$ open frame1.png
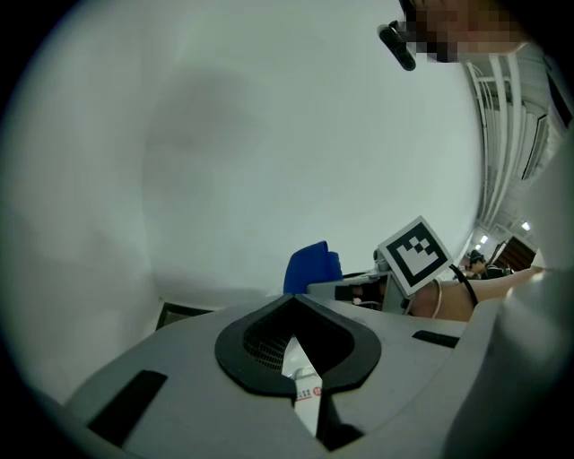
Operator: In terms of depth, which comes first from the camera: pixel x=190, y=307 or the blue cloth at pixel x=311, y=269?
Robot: the blue cloth at pixel x=311, y=269
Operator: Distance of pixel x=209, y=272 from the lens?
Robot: 0.471 m
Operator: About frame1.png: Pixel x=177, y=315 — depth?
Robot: 0.539 m
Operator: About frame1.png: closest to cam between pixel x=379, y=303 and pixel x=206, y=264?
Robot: pixel x=379, y=303
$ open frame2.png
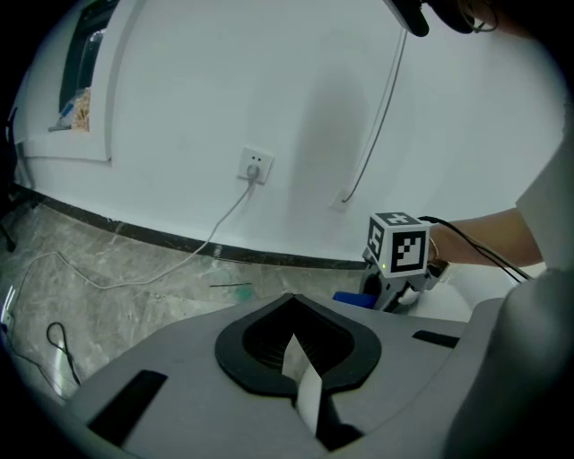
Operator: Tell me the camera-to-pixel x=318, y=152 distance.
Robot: 0.381 m
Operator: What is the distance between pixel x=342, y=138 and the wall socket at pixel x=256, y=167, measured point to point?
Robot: 0.279 m
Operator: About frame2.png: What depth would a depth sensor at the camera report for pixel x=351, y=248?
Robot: 0.723 m
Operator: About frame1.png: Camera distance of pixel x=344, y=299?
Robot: 0.159 m
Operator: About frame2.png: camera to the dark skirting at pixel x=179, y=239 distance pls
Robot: 0.444 m
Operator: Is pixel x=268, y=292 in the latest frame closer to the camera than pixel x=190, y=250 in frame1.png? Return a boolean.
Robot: false
